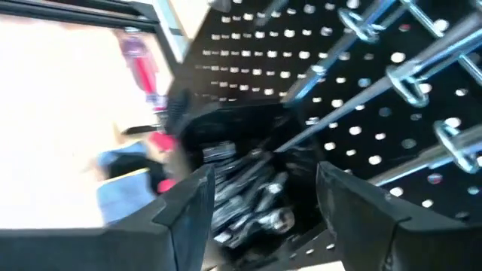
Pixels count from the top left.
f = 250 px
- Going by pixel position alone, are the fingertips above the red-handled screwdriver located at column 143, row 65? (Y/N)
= N
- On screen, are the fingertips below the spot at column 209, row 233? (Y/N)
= N
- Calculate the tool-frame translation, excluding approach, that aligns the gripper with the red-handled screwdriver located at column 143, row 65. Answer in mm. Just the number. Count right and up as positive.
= [-114, 35]
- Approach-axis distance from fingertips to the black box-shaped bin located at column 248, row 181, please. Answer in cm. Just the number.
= 7.2
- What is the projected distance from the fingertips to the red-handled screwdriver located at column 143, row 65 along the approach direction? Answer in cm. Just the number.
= 17.4
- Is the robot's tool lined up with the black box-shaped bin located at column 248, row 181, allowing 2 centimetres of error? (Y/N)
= N
